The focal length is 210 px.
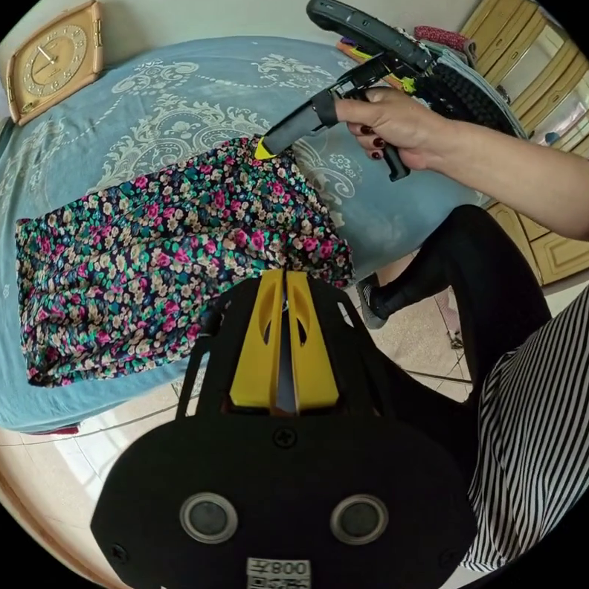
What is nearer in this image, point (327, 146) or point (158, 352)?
point (158, 352)

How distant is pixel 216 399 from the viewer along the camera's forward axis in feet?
0.203

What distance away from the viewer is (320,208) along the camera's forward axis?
247 mm

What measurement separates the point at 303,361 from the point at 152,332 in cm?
17.4

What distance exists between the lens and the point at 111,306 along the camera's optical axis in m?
0.165

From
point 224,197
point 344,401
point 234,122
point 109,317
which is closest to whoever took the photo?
point 344,401

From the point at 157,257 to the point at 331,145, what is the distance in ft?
1.124

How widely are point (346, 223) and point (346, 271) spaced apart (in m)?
0.086

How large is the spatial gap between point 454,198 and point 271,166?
1.420ft

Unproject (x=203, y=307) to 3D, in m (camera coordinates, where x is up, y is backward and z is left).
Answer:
(-0.013, -0.191, 0.088)

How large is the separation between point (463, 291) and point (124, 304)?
556 mm

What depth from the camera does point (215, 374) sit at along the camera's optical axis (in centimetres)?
6.9

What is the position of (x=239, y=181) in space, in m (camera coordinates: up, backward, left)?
(0.139, -0.230, 0.067)

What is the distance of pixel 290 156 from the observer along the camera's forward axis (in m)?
0.252

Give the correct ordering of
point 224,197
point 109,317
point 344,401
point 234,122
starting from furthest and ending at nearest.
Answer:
point 234,122 → point 224,197 → point 109,317 → point 344,401

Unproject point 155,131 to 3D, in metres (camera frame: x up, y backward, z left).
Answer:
(0.281, -0.245, 0.241)

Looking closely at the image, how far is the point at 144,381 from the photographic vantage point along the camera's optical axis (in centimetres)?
19.9

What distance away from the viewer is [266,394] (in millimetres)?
65

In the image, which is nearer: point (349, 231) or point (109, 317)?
point (109, 317)

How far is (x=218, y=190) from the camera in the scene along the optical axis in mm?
214

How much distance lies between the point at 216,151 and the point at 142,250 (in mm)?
153

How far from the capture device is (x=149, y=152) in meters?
0.235
